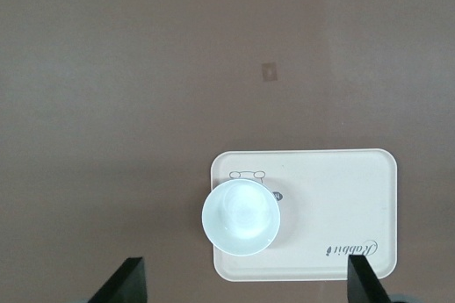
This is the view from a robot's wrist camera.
- From which side should air be blown at the tray near (x=335, y=196) to move it toward the photo's middle, right or left?
- Right.
- On a centred gripper, which side is a bumper pad against the tray near (x=335, y=196) least needed, right or left?
- Left.
